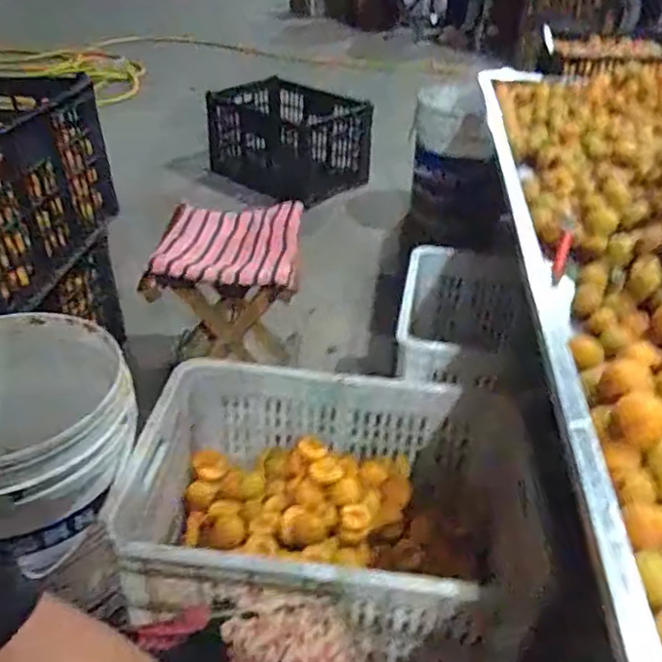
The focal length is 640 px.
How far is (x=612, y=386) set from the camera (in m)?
0.696

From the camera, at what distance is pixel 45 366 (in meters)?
0.903

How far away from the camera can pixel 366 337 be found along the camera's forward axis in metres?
1.579

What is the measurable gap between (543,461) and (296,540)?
404 millimetres

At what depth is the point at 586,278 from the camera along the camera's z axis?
957 millimetres

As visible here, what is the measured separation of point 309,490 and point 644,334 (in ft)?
1.721

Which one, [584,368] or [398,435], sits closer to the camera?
[584,368]

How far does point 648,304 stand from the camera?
0.863 meters

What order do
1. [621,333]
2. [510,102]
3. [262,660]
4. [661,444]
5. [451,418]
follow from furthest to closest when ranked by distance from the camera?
[510,102], [451,418], [621,333], [661,444], [262,660]

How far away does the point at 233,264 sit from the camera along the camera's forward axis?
1140 millimetres

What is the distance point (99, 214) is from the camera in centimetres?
135.7

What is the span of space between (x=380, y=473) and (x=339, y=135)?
4.643ft

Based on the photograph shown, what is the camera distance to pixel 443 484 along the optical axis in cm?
104.4

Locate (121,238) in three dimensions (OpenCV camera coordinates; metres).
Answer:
(-0.467, -0.206, 1.426)

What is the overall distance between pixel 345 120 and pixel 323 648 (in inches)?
75.03

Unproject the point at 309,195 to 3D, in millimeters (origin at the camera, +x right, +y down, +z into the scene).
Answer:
(-76, -478, 2265)

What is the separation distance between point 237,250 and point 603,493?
2.634 feet

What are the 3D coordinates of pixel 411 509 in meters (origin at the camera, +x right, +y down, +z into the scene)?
(0.129, 0.285, 1.037)

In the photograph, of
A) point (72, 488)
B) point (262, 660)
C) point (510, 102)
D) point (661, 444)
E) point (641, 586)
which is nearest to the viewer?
point (262, 660)

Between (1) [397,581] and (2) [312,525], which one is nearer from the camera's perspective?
(1) [397,581]

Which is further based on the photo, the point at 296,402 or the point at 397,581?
the point at 296,402

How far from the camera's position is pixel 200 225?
1239mm

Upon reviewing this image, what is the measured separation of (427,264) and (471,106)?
669mm
